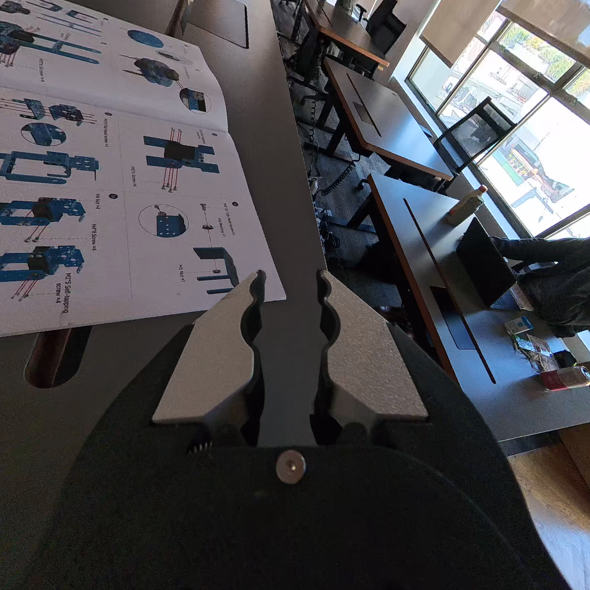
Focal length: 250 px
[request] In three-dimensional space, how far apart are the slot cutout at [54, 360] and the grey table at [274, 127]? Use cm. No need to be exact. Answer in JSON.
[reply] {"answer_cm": 33}
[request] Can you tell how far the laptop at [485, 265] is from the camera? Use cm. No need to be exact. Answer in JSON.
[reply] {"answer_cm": 99}
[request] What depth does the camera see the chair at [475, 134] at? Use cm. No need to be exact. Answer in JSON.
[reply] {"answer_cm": 199}
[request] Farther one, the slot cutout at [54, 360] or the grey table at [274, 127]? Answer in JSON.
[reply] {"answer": "grey table"}
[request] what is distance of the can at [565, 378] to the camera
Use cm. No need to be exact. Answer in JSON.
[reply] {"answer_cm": 86}
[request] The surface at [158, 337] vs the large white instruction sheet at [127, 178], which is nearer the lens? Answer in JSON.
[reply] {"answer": "surface at [158, 337]"}
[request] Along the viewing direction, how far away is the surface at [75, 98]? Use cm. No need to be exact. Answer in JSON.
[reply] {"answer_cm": 21}
